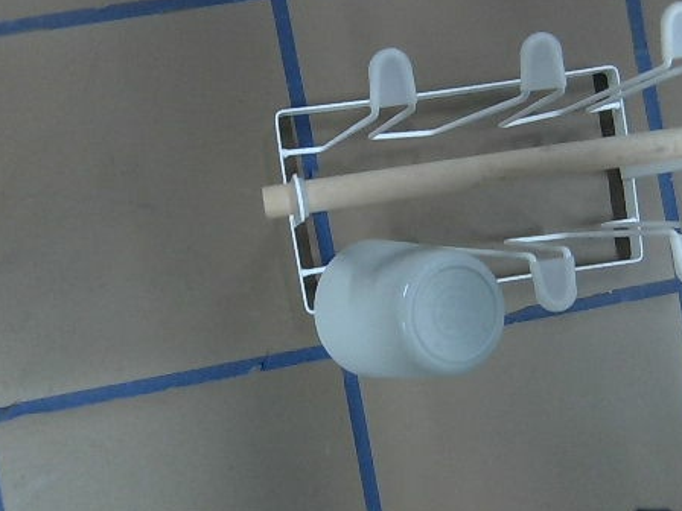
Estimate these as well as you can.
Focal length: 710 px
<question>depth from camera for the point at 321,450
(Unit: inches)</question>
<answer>18.5 inches.</answer>
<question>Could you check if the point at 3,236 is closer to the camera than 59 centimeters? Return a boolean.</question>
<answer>True</answer>
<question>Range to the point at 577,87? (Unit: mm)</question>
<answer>478 millimeters.</answer>
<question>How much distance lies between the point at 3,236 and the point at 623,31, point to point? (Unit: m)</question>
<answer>0.430 meters.</answer>
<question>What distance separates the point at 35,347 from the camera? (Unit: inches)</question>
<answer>17.9 inches.</answer>
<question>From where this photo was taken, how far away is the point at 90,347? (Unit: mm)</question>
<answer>458 millimeters.</answer>
